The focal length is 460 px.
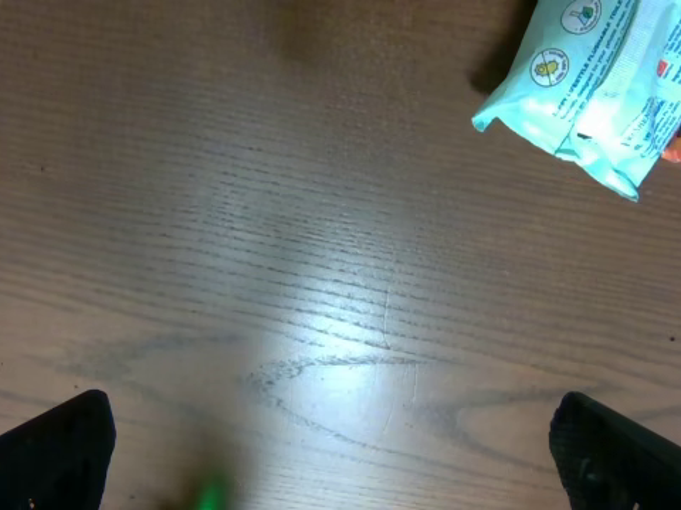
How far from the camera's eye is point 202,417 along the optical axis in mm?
285

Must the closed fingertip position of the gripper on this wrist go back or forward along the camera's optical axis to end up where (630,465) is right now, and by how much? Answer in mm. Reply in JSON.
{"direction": "back", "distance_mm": 23}

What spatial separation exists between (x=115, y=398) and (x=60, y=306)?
0.069 metres

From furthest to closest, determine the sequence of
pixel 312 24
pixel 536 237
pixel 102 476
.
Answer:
pixel 536 237, pixel 312 24, pixel 102 476

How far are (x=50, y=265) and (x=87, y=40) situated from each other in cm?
11.8

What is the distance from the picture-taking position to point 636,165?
19.1cm

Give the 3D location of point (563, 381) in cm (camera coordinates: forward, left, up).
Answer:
(27.1, -13.0, -7.4)

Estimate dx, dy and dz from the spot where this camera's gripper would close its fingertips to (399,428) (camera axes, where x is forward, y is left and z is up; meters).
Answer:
(0.192, -0.040, -0.074)

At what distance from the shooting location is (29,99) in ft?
0.664

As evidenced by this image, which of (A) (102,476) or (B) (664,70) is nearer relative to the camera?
(A) (102,476)

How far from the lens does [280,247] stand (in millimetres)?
234

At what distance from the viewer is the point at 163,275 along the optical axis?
9.51 inches

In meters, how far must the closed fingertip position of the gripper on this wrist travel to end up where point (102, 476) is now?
0.050

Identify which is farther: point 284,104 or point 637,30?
point 284,104

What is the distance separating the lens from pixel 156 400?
279 mm

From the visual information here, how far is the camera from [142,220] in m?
0.228

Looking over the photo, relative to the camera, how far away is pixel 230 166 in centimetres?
21.6

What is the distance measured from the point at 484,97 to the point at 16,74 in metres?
0.207

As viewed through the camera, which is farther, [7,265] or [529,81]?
[7,265]

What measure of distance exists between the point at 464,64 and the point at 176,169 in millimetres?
138

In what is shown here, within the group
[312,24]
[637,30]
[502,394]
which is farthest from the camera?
[502,394]

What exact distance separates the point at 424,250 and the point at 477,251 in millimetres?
27

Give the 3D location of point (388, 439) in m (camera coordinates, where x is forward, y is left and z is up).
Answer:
(0.292, -0.030, -0.117)

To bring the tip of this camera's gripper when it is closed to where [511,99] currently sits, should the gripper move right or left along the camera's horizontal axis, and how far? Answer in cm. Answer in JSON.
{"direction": "right", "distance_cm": 6.8}

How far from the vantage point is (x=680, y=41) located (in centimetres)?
16.6

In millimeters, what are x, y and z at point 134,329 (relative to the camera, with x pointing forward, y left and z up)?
(257, 117, -42)

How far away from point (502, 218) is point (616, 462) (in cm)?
16.4
